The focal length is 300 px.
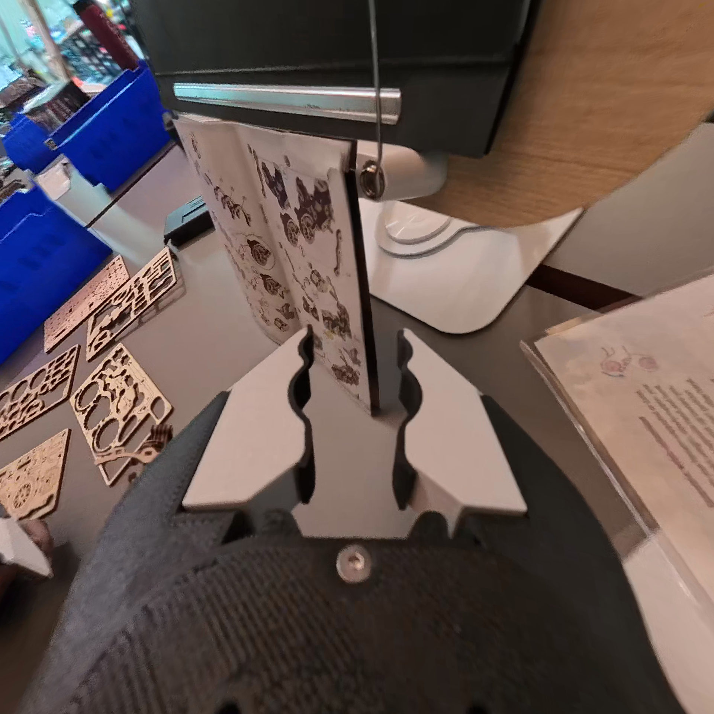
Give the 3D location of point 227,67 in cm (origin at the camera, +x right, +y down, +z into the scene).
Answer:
(-6.6, -14.7, 15.2)

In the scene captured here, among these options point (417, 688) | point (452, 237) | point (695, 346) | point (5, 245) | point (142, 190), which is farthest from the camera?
point (142, 190)

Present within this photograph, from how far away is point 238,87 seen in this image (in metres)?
0.15

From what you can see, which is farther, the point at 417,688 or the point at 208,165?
the point at 208,165

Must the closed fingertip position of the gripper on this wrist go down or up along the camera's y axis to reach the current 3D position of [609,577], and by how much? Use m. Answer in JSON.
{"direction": "down", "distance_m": 0.053}

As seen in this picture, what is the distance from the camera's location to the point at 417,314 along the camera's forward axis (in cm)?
23.7

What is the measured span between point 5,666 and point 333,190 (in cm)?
43.4

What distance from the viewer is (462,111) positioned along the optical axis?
8.4cm

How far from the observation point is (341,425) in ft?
0.73

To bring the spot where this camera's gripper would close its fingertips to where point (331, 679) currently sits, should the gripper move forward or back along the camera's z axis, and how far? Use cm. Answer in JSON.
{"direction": "back", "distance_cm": 11.4}

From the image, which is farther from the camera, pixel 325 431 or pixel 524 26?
pixel 325 431

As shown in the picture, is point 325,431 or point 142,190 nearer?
point 325,431

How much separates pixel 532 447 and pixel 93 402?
17.53 inches

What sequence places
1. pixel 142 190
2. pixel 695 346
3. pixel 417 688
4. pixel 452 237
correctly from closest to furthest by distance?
1. pixel 417 688
2. pixel 695 346
3. pixel 452 237
4. pixel 142 190

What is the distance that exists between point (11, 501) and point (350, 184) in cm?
48.1

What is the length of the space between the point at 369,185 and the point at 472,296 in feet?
0.48

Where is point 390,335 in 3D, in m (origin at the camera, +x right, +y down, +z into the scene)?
(0.027, -0.017, 0.243)

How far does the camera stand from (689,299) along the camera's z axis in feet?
0.58

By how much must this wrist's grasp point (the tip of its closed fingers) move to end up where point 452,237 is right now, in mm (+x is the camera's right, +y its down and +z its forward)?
(82, -88, 105)

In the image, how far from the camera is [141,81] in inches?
23.94

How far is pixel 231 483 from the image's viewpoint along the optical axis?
0.218 feet

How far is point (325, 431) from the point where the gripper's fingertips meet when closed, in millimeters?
106

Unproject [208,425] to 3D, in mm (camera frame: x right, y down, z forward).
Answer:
(-40, 19, 81)

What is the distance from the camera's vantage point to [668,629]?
0.13 meters

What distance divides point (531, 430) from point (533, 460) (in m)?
0.12

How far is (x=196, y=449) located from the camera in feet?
0.24

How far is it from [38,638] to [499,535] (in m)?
0.39
